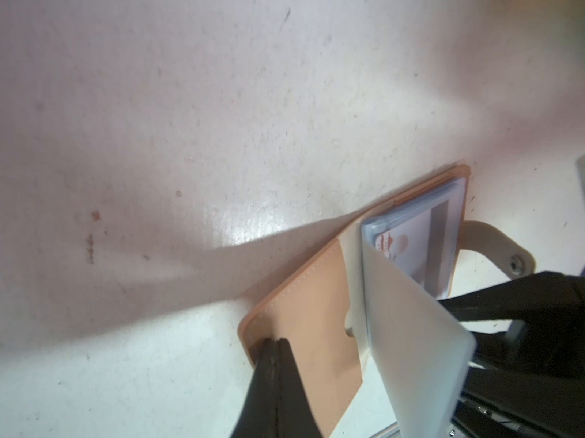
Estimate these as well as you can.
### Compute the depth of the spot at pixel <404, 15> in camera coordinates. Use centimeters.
9.6 centimeters.

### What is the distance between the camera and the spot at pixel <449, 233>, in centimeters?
It's 16.0 centimeters away.

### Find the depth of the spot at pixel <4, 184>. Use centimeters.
Its depth is about 5.9 centimeters.

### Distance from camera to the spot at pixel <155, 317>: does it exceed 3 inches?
yes

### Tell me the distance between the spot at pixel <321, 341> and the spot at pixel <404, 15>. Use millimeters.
It comes to 137 millimeters.

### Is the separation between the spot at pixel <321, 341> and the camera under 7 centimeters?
no

